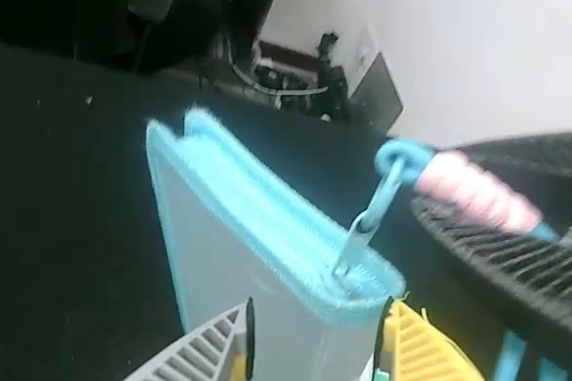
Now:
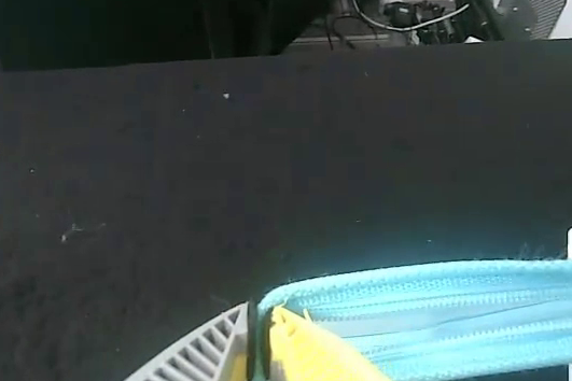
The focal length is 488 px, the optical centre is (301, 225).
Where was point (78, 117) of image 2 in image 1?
out of view
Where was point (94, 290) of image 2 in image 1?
out of view
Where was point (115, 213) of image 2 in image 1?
out of view
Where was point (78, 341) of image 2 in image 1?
out of view
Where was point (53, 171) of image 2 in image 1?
out of view
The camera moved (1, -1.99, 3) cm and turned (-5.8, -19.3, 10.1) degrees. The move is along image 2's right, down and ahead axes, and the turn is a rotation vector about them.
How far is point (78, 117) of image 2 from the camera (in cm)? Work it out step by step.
Same point in image 1: out of view, so can't triangulate
Depth by eye ~ 44.2 cm
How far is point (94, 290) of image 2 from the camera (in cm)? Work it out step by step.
Same point in image 1: out of view, so can't triangulate
Depth by eye ~ 35.6 cm
